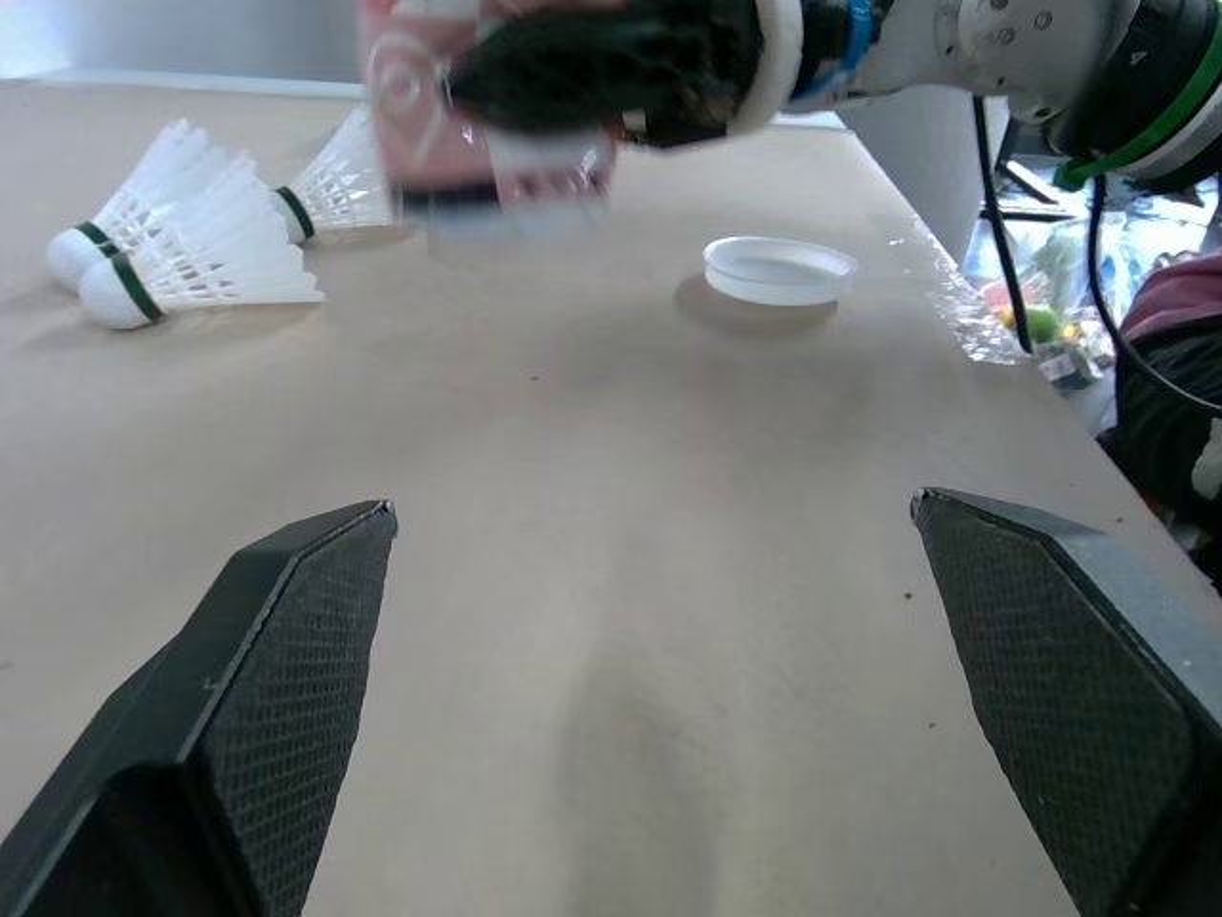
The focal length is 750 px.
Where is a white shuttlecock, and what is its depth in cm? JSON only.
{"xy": [180, 163], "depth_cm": 30.4}
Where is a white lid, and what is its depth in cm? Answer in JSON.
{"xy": [770, 272], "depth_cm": 34.3}
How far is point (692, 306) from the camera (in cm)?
31.5
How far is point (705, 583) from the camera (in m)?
0.176
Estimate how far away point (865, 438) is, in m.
0.232
